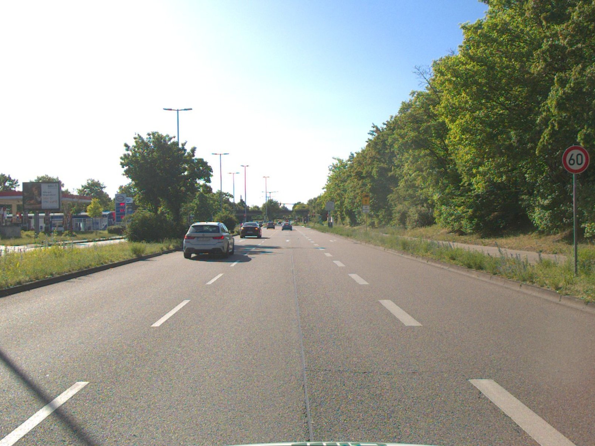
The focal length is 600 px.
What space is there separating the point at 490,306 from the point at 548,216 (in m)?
13.5

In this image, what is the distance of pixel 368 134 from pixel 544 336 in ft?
207

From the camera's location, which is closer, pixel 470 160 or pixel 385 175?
pixel 470 160

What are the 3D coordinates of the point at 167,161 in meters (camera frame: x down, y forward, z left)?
(-3.66, 37.48, 8.07)

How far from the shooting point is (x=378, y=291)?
13.4 meters

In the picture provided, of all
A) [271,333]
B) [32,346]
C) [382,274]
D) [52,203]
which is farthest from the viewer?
[52,203]

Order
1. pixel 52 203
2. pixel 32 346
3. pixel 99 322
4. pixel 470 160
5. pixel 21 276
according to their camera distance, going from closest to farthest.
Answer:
1. pixel 32 346
2. pixel 99 322
3. pixel 21 276
4. pixel 470 160
5. pixel 52 203

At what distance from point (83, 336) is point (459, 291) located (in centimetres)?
828

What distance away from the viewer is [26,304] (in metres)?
11.2

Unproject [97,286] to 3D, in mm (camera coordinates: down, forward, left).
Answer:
(1453, 14444, 4783)

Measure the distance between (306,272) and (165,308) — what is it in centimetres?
823

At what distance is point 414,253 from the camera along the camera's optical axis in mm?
26163

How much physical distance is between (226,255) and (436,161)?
20357 millimetres

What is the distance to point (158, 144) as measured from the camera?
36944mm

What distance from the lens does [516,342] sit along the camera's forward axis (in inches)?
300

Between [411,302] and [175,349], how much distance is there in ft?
18.4

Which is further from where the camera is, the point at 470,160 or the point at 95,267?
the point at 470,160

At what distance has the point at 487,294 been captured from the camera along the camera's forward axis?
41.3ft

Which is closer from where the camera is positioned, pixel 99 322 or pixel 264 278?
pixel 99 322

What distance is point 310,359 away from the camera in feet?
22.6

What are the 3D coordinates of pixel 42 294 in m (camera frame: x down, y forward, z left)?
(1.44, 12.78, 5.39)

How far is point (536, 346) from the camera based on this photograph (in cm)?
749

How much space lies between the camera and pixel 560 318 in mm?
9506
